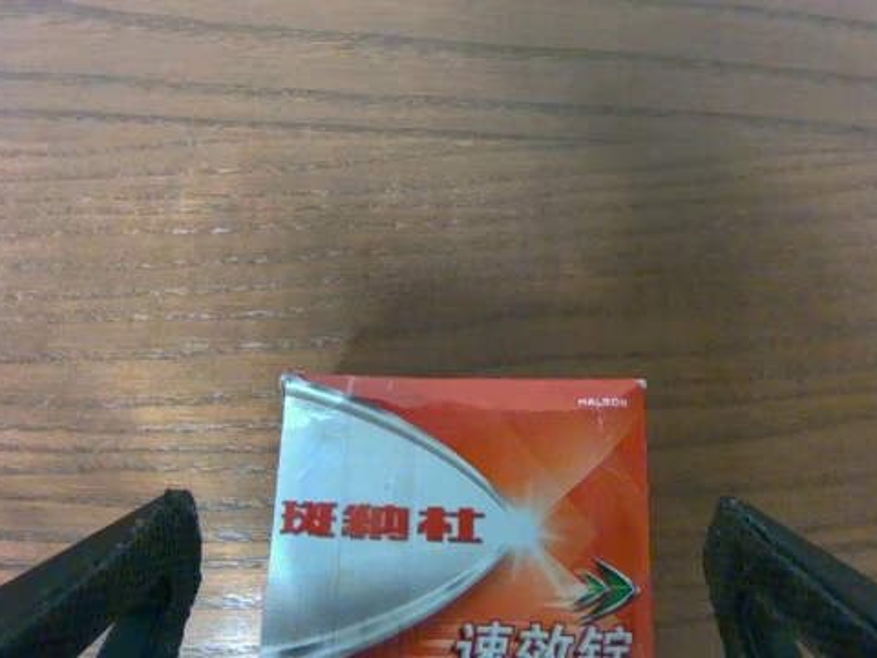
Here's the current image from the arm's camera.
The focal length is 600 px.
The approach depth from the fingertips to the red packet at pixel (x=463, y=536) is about 0.7 cm.
